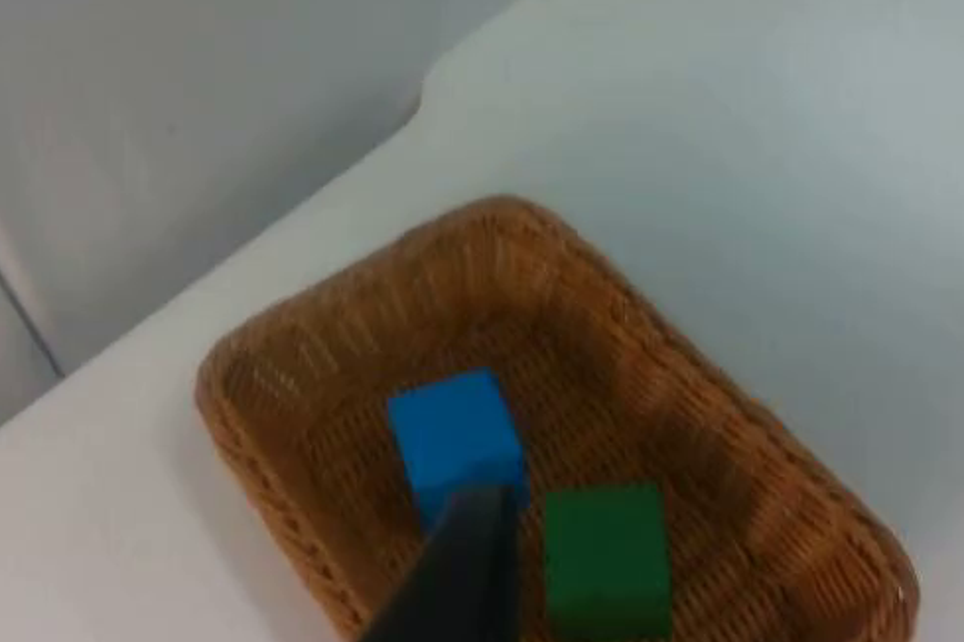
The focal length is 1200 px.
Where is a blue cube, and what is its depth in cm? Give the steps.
Location: (454, 438)
Edges: (405, 466), (517, 432)
Span in pixels = √((517 - 405)² + (466 - 432)²) = 117 px
Physical span ≈ 5.0 cm
Depth = focal length × physical span / span in pixels = 1200 × 5.0 / 117 = 51.3 cm
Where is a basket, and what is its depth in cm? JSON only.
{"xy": [491, 213], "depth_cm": 61.5}
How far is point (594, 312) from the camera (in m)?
0.591
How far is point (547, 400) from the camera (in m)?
0.602
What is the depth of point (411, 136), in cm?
74.7
